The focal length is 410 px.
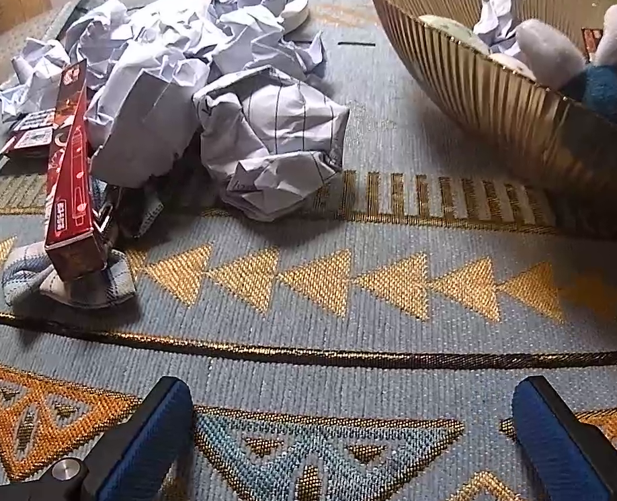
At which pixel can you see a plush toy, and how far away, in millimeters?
[614, 78], 87 millimeters

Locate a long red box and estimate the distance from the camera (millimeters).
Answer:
[70,172], 137 millimeters

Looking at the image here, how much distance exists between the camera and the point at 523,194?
6.71 inches

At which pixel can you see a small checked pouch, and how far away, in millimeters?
[70,280], 127 millimeters

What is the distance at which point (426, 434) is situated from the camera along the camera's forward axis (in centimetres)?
11.0

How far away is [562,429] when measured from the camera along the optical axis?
0.250 feet

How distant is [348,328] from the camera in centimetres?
13.4

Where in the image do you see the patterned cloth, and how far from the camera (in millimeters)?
(345,327), 134 millimeters

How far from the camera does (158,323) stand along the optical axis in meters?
0.138

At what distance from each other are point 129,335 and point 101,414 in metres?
0.030

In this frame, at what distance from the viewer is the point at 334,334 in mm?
133

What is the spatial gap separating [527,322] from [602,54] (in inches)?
3.71

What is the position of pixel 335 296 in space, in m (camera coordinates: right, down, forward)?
(0.009, 0.016, 0.141)

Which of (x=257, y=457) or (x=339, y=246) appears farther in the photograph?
(x=339, y=246)

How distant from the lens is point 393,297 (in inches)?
5.52

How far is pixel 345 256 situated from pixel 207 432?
7.9 centimetres

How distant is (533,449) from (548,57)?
0.360ft

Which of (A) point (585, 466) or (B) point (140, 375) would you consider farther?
(B) point (140, 375)

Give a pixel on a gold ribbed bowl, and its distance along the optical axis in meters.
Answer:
(513, 92), 0.104 meters

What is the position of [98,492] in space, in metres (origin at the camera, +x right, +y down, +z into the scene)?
(-0.042, 0.046, 0.063)

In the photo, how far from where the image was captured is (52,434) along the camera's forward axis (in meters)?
0.111
